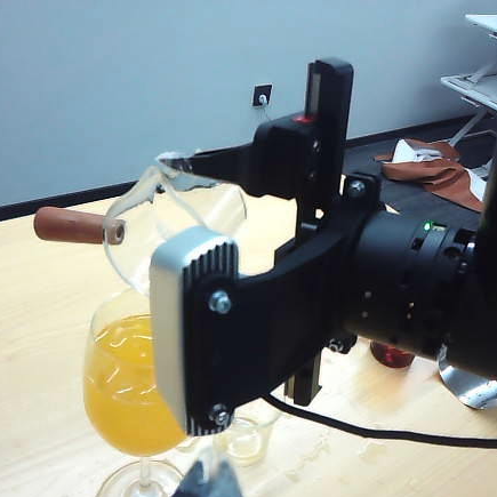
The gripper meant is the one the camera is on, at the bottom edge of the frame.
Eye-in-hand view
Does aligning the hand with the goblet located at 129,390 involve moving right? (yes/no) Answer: no
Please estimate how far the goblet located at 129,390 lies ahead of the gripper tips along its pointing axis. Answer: 15 centimetres
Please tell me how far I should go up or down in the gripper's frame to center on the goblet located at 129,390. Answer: down: 11 centimetres
